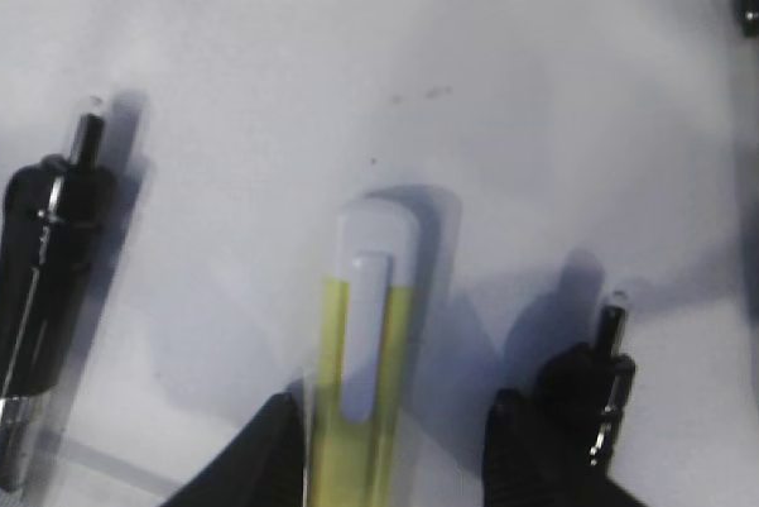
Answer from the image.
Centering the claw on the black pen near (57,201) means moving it 0.05 m left and 0.04 m up.
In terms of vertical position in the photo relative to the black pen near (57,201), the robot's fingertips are further down.
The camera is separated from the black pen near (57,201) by 0.10 m.
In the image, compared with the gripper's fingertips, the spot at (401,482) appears lower.
